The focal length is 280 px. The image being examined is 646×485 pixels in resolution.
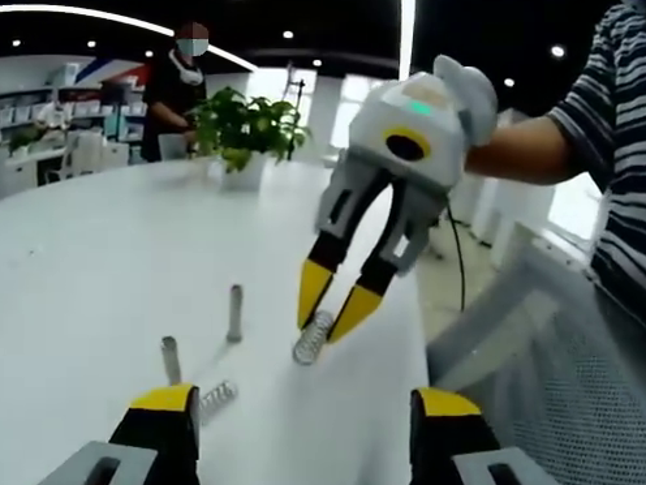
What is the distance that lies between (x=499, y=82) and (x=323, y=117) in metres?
3.16

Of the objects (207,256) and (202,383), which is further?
(207,256)

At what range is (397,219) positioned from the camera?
183mm

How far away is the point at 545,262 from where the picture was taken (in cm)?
20.8

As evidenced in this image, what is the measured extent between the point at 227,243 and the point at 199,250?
0.06 m

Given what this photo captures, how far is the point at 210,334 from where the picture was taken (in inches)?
9.45

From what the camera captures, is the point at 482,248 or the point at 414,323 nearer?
the point at 414,323

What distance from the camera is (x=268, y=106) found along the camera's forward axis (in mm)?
758

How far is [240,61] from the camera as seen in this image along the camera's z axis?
169.11 inches

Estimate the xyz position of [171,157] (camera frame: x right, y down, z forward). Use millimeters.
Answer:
(-801, -470, 1270)

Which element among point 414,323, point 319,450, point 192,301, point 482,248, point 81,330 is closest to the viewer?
point 319,450

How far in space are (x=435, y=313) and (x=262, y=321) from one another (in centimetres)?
193.8

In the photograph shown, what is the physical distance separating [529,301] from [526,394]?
9.1 centimetres

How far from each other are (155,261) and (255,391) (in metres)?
0.25

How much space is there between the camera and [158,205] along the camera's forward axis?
568 mm

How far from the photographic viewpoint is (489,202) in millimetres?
4085

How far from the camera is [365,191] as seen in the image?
188 mm

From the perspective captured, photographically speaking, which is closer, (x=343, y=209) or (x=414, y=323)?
(x=343, y=209)

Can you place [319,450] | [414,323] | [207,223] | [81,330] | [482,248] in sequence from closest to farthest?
[319,450], [81,330], [414,323], [207,223], [482,248]

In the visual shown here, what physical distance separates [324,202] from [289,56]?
5199 millimetres

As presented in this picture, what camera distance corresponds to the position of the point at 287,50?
3.94 meters

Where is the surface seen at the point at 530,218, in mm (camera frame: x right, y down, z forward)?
(3129, -423, 3295)

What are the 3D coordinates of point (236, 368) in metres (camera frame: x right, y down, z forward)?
(-0.074, 0.107, 0.210)
